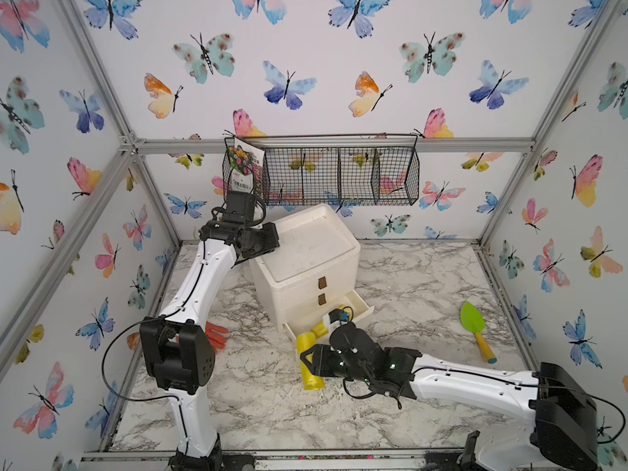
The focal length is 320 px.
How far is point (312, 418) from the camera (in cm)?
83.5
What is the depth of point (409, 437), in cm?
80.6
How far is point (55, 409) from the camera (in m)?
0.705
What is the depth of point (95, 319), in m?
0.846
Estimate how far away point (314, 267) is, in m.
0.835
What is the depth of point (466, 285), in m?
1.107
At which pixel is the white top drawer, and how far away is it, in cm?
(321, 281), 85.4 cm
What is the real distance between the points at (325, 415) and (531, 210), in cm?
87.0
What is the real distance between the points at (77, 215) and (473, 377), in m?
0.886
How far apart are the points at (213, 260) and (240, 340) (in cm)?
46.2
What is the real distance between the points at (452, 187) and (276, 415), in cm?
90.7
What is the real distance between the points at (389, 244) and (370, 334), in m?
0.401
